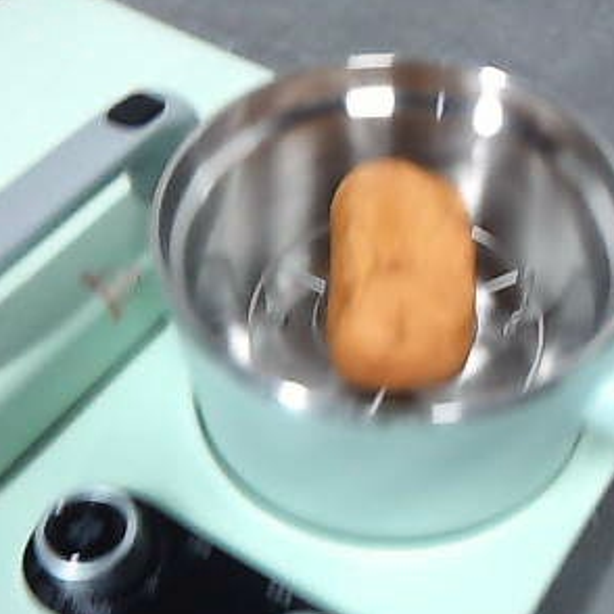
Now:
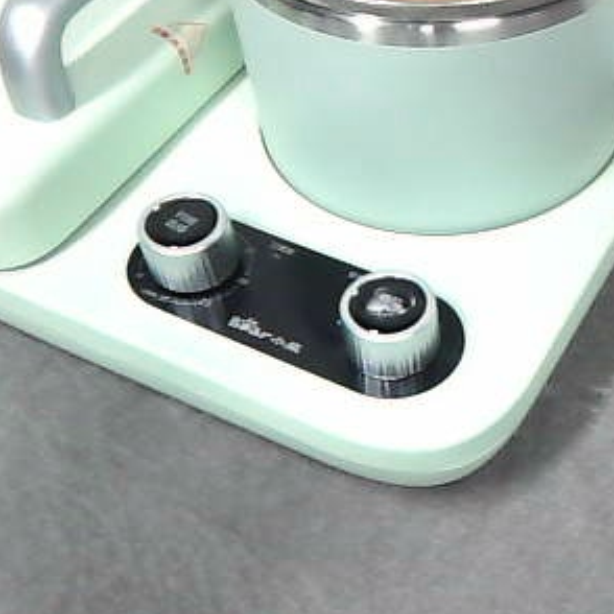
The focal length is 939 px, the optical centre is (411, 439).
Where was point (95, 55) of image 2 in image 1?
[12, 303]
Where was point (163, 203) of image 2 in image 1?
[67, 505]
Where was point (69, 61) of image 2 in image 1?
out of view
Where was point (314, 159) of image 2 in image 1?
[243, 455]
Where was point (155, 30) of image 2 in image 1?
[84, 277]
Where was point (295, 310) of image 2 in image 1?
out of view
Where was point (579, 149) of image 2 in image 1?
[529, 475]
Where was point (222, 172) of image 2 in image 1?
[147, 430]
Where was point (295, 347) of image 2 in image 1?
out of view
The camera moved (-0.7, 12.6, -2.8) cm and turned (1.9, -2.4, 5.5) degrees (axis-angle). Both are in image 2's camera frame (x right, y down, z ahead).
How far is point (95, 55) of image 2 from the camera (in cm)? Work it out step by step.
Match in image 1: (12, 303)
Lens distortion: small
Corrected for the turn = (12, 303) rotated by (-1.9, 2.4, -5.5) degrees = (49, 373)
Parallax in y = 373 - 55 = 318 px
Pixels from centre = 373 - 439 = -66 px
Depth = (focal length · move down - pixels from centre · move ahead) / parallax = (939 · 12.6 - (-66) · (-2.8)) / 318 = (11831.4 - 184.8) / 318 = 11646.6 / 318 = 36.6 cm
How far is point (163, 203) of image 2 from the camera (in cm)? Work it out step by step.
Match in image 1: (67, 505)
Lens distortion: small
Corrected for the turn = (67, 505) rotated by (-1.9, 2.4, -5.5) degrees = (119, 566)
Parallax in y = 566 - 203 = 363 px
Pixels from centre = 566 - 439 = 127 px
Depth = (focal length · move down - pixels from centre · move ahead) / parallax = (939 · 12.6 - 127 · (-2.8)) / 363 = (11831.4 - (-355.6)) / 363 = 12187 / 363 = 33.6 cm
